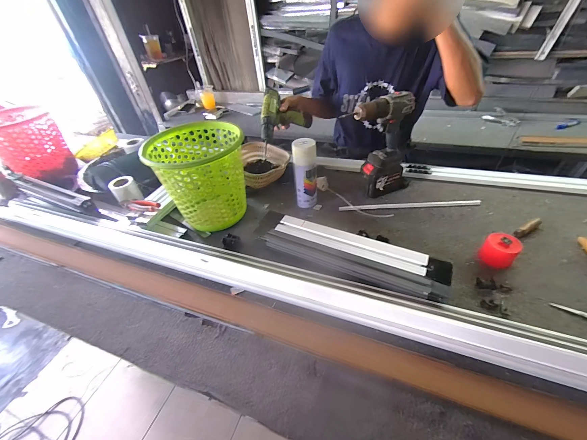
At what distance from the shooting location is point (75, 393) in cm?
126.6

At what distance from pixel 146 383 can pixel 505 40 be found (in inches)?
97.61

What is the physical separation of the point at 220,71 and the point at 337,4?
0.907m

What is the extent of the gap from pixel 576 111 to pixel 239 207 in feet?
5.752

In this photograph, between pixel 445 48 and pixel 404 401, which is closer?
pixel 404 401

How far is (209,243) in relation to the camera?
0.753 meters

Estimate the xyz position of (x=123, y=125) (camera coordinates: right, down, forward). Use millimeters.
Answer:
(-1386, -772, 2096)

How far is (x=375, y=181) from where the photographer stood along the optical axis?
0.780 metres

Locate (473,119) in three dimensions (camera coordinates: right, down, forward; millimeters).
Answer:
(967, -537, 1380)

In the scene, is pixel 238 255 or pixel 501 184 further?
pixel 501 184

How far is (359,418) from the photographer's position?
0.414 metres

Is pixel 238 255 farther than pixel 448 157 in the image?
No

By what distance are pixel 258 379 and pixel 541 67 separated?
1.826 metres

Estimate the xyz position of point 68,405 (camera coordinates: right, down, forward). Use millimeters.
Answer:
(-1065, 880, 1219)

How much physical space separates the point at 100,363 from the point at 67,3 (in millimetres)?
2115

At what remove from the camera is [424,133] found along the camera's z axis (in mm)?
1304

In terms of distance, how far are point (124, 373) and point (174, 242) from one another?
46.02 inches

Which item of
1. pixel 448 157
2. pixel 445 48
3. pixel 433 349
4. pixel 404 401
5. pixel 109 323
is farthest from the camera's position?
pixel 448 157

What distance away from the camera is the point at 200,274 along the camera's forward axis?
0.605 m

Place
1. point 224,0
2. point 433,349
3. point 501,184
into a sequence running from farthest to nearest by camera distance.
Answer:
point 224,0 > point 501,184 > point 433,349

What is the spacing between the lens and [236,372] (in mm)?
472

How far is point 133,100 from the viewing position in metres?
2.013

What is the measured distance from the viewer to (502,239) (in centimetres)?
57.5
